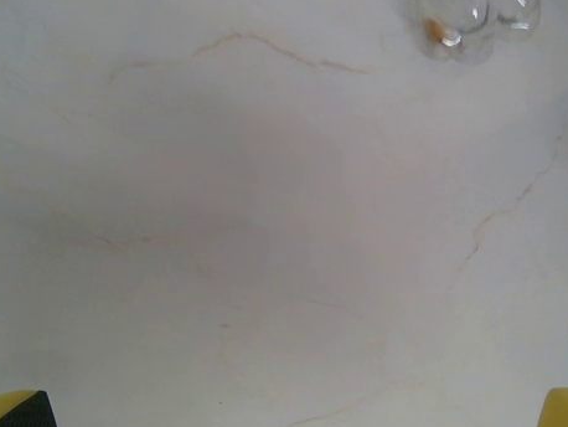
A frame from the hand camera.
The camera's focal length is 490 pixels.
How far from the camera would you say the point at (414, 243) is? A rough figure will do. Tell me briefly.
Looking through the camera, the point at (414, 243) is about 23 centimeters away.
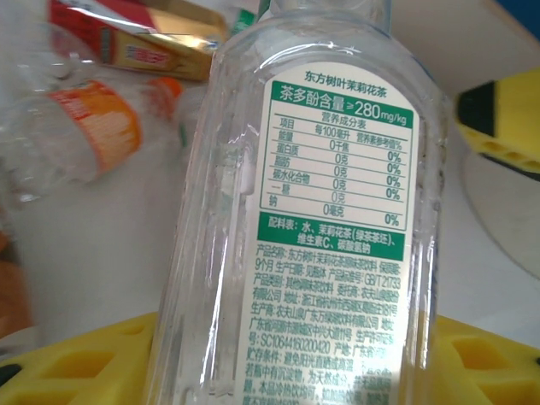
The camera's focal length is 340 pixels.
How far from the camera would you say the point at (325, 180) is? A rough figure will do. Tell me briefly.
Looking through the camera, the point at (325, 180) is about 6 centimeters away.
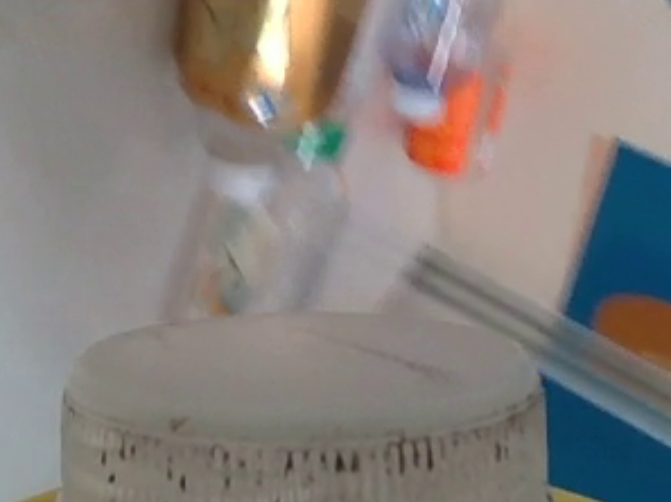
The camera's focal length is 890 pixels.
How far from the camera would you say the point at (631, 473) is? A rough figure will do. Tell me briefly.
Looking through the camera, the point at (631, 473) is about 78 centimeters away.
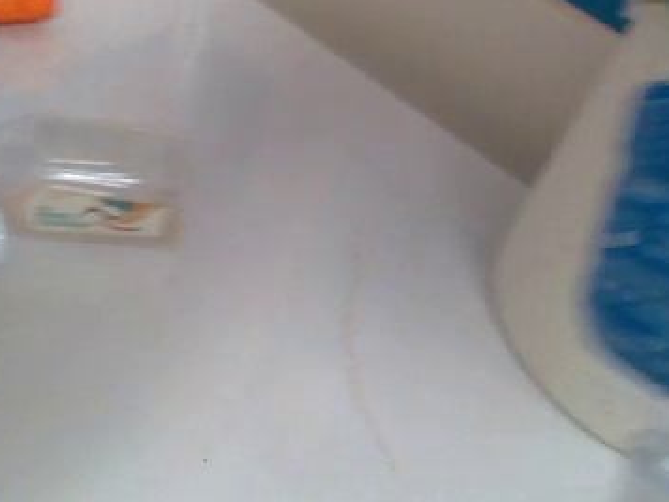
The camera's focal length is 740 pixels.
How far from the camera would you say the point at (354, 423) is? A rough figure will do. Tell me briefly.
Looking through the camera, the point at (354, 423) is about 41 centimeters away.
